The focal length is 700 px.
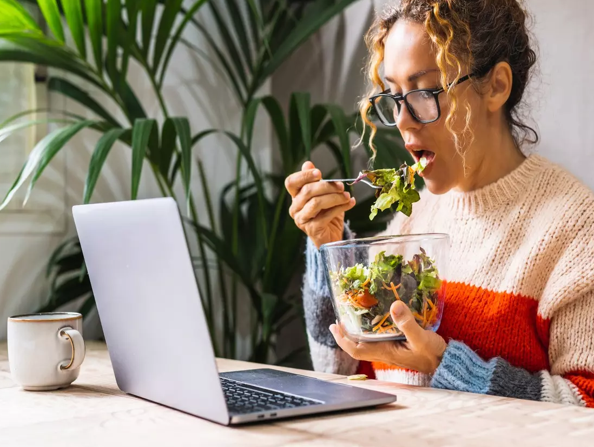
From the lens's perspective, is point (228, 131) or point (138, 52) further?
point (228, 131)

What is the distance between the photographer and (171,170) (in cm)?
210

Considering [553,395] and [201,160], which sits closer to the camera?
[553,395]

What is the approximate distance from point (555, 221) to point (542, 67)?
0.58 meters

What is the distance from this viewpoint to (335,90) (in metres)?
2.13

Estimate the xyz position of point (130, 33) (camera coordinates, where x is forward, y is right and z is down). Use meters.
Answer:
(1.68, -0.40, -0.45)

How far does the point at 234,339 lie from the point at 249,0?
2.94 ft

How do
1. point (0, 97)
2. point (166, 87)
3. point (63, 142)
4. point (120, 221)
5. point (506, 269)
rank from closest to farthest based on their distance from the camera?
point (120, 221) < point (506, 269) < point (63, 142) < point (0, 97) < point (166, 87)

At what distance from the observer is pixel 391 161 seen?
5.35 feet

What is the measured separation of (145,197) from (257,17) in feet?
1.90

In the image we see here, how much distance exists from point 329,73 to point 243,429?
1603 mm

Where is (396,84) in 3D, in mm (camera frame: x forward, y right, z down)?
(1224, 175, -245)

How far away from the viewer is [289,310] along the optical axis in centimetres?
200

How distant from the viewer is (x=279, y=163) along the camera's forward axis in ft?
7.61

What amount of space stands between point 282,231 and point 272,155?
0.51 metres

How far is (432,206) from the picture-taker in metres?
1.46

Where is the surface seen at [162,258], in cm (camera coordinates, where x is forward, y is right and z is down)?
(73, -14, 4)

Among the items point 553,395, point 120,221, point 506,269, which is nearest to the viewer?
point 120,221

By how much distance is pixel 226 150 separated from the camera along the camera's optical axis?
87.1 inches

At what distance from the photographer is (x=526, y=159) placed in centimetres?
130

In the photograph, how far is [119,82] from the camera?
5.69 feet

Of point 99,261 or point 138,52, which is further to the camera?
point 138,52

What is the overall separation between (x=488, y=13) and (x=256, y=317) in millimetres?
1252
